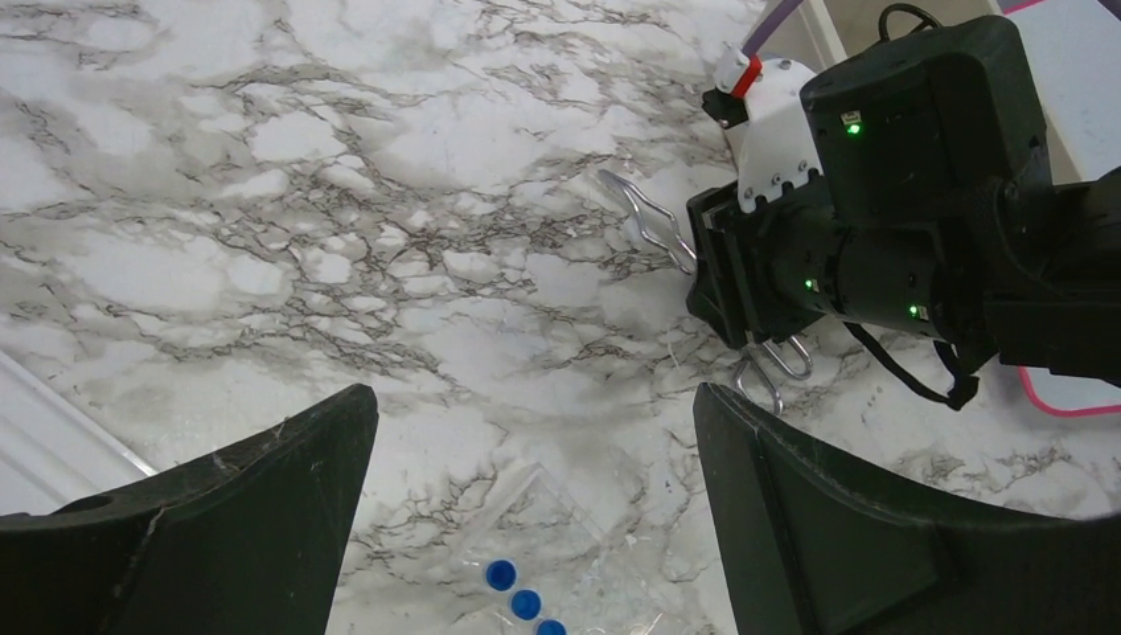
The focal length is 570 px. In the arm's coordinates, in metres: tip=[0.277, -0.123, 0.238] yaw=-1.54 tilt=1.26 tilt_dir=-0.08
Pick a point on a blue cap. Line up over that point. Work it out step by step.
Blue cap: at (526, 601)
Going straight down, the gripper lands at: (432, 484)
Offset right in the image ≈ 0.037 m
Offset up in the image ≈ -0.060 m
Image right, in the arm's axes = (cos(yaw), sin(yaw)) = (cos(-1.54), sin(-1.54)) = (0.031, -1.000)
Image up, in the arm's axes = (-sin(yaw), cos(yaw)) = (1.000, 0.031)
Move = offset right * image right + offset up * image up = 0.037 * (0.031, -1.000) + (-0.060) * (1.000, 0.031) = (-0.059, -0.039) m
Goal = tip + move = (0.277, -0.123) + (-0.059, -0.039) = (0.218, -0.162) m
Distance to move = sqrt((-0.059)^2 + (-0.039)^2) = 0.071 m
Already lined up (within 0.02 m)? 0.071 >= 0.02, so no
